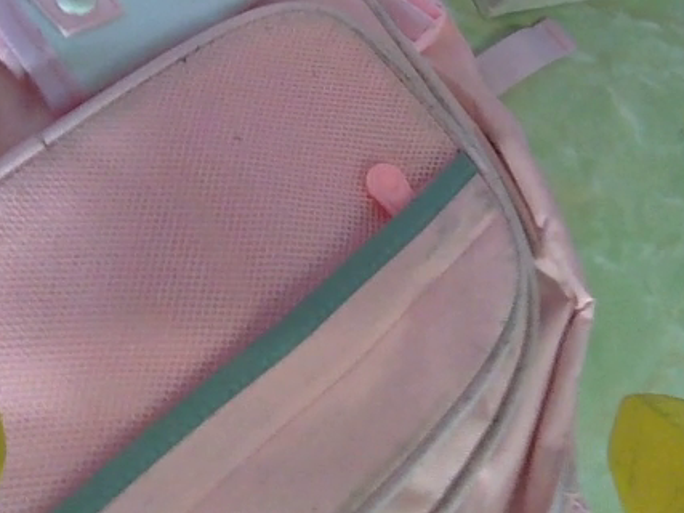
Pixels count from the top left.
- Suppose two grippers wait at opposite side edges of the image. Which one, right or left, has the shorter reach to the backpack at pixel (239, 241)?
- Left.
- Relative to the backpack at pixel (239, 241), is steering to the left a move toward or away from it?
- Toward.
